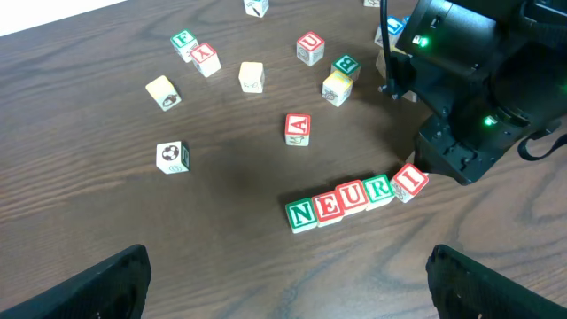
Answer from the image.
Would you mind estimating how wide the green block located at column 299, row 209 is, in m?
0.028 m

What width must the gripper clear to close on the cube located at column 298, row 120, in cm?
3.0 cm

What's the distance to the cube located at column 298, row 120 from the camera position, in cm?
36.0 cm

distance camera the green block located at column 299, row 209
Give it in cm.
31.9 cm

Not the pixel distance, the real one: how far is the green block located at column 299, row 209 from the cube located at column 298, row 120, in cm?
11.1 cm

